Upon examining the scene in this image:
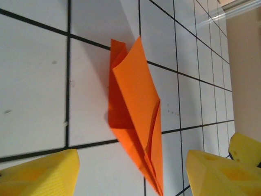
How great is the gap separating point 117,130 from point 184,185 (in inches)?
7.14

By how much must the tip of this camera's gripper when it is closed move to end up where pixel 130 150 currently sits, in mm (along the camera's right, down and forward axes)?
(-1, 26, 92)

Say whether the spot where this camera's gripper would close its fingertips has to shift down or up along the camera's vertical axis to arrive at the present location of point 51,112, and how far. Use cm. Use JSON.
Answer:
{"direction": "up", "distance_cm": 2.3}

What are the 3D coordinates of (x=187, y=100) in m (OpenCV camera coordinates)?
(0.108, 0.004, 0.304)

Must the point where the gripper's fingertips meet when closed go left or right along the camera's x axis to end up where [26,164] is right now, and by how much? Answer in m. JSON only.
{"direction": "left", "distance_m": 0.049}

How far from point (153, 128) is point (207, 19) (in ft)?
1.303

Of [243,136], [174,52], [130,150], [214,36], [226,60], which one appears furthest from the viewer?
[226,60]

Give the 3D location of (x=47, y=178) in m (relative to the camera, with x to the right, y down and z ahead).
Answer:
(-0.032, 0.031, 0.062)

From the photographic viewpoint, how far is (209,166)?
71 millimetres

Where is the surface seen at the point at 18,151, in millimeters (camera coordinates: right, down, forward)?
(-77, 37, 111)

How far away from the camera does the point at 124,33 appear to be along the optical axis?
0.647ft

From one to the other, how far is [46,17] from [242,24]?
71.0 centimetres

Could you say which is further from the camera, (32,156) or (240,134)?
(240,134)

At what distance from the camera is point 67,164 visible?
79 millimetres

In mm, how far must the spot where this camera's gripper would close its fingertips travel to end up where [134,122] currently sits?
61

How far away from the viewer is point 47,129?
4.92 inches

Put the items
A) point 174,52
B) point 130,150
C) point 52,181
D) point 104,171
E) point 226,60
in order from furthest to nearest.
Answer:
point 226,60 → point 174,52 → point 130,150 → point 104,171 → point 52,181

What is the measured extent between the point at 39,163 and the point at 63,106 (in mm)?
68

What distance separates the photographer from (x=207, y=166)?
7.2cm

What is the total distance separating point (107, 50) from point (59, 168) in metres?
0.134

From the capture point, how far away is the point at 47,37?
13.1 cm

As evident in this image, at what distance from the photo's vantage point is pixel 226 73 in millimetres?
538

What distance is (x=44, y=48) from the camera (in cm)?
12.9

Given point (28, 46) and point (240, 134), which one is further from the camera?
point (240, 134)

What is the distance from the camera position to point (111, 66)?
0.581 ft

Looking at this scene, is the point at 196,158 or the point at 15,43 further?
the point at 15,43

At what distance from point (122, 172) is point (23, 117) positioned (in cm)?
11.4
